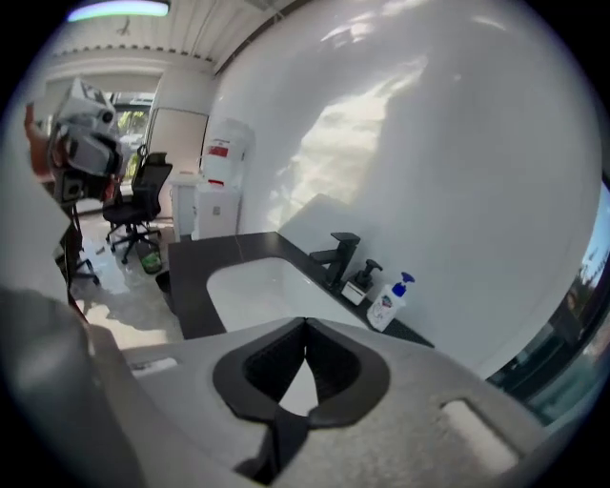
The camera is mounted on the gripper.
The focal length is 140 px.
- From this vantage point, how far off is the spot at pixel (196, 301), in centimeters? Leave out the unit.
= 27.8
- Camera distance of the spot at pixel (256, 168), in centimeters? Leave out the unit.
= 80.8
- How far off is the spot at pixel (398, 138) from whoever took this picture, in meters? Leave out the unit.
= 0.318
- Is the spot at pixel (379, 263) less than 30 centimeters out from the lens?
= No.
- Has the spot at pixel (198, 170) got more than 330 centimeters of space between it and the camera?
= No.
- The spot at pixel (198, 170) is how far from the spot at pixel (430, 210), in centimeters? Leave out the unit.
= 310.4
